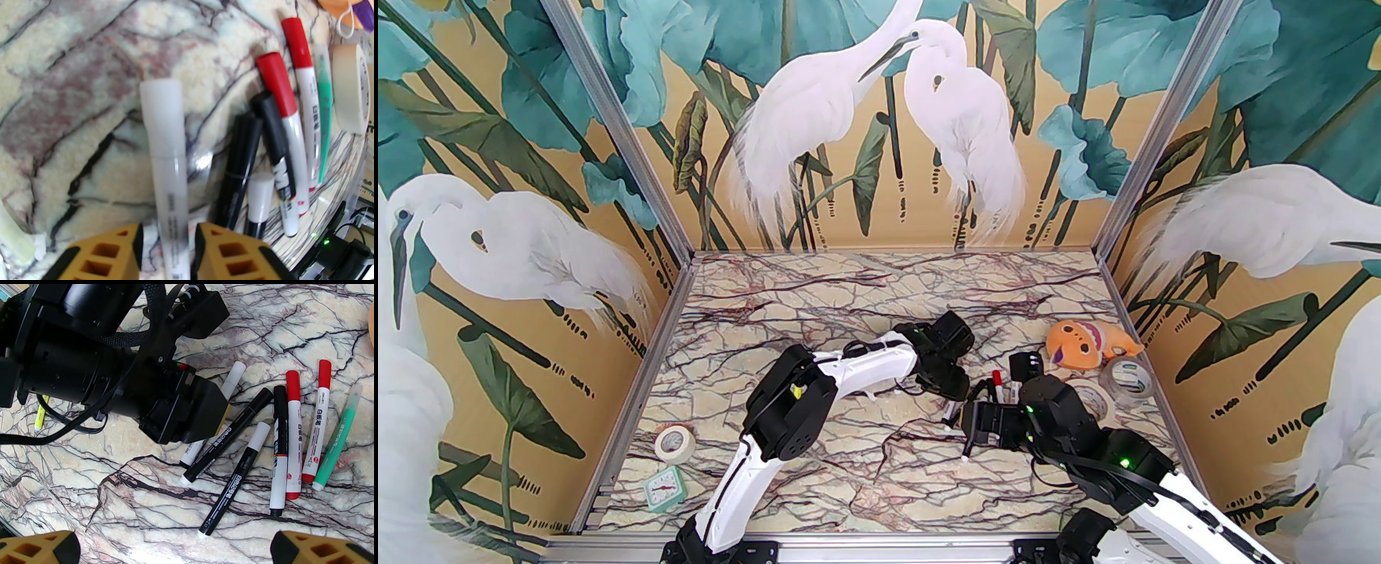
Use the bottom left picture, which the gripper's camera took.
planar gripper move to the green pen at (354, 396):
right by 205 millimeters, then up by 11 millimeters
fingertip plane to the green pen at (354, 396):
138 millimeters
